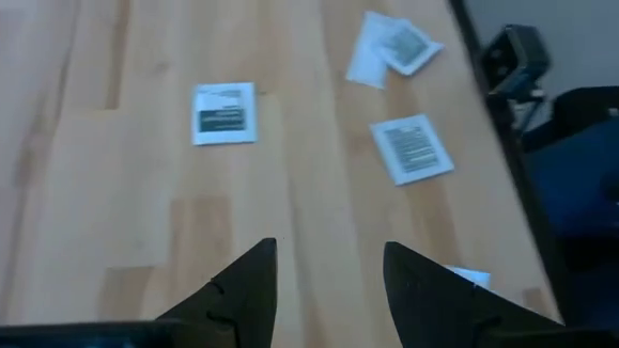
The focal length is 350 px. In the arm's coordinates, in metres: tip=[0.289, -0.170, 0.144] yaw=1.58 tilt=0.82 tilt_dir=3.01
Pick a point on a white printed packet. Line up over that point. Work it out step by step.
White printed packet: at (405, 48)
Going straight down, the gripper lands at: (288, 312)
Error right in the image ≈ 0.103 m
Error up in the image ≈ 0.238 m
Image right, in the arm's axes = (cos(yaw), sin(yaw)) = (cos(1.58), sin(1.58)) = (-0.009, 1.000)
Image up, in the arm's axes = (-sin(yaw), cos(yaw)) = (-1.000, -0.009)
Move = error right * image right + error up * image up = 0.103 * (-0.009, 1.000) + 0.238 * (-1.000, -0.009) = (-0.239, 0.101) m
Target = tip + move = (0.289, -0.170) + (-0.239, 0.101) = (0.050, -0.069) m
Distance to move = sqrt((-0.239)^2 + 0.101^2) = 0.259 m
Already lined up (within 0.02 m)? 0.259 >= 0.02, so no
